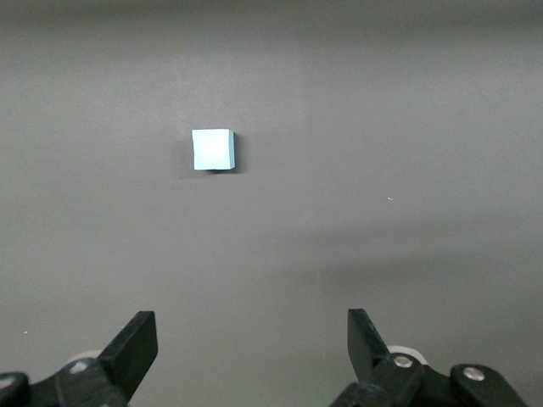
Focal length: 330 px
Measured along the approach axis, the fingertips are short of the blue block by 36.1 cm.
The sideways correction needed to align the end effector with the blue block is 8.4 cm to the left.
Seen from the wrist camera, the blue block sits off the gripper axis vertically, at 13.0 cm up.
